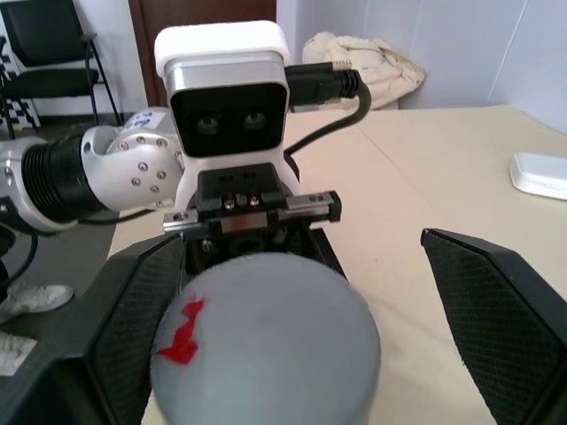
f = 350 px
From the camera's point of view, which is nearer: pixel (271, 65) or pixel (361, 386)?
pixel (361, 386)
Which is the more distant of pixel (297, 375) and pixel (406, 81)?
pixel (406, 81)
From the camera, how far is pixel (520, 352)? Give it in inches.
2.5
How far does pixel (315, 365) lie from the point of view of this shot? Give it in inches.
2.7
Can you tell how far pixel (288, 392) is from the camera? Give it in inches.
2.6
